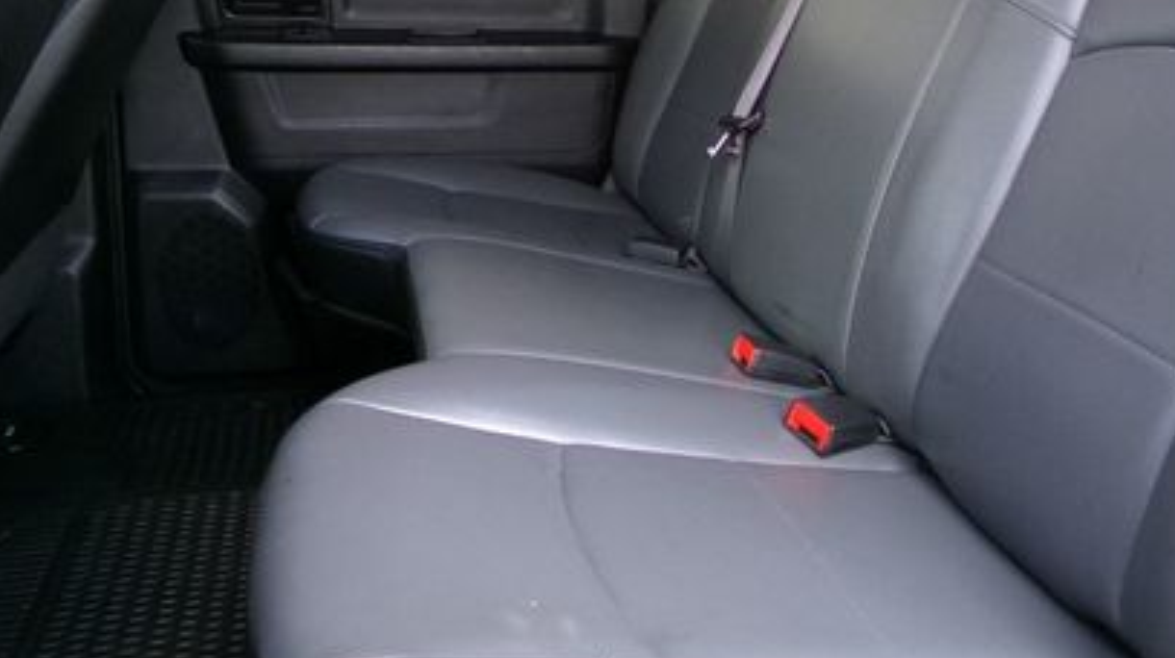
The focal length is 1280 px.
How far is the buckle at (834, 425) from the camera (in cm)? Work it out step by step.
Endpoints: (783, 425), (884, 426)
True size: about 7.5 cm
Size in the image = sqrt((884 - 783)^2 + (426 - 425)^2) = 101 px
Depth = focal length * true size / size in the image = 1280 * 7.5 / 101 = 95.0 cm
